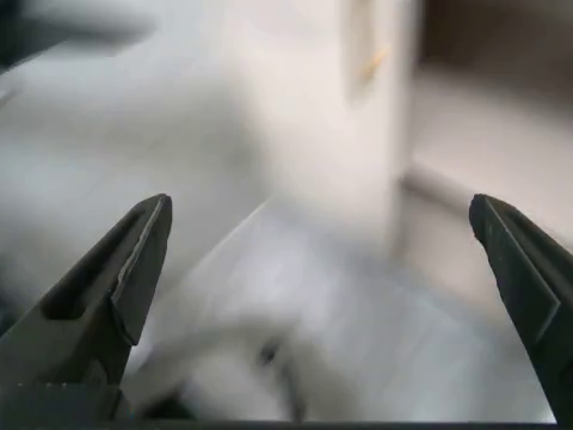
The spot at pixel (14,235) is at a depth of sixty-nine centimetres.
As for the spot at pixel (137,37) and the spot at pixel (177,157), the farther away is the spot at pixel (177,157).
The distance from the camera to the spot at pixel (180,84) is seventy-five centimetres.
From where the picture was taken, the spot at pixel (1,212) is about sixty-six centimetres away.
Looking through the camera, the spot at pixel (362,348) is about eighty-five centimetres away.
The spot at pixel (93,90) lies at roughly sixty-six centimetres from the camera.
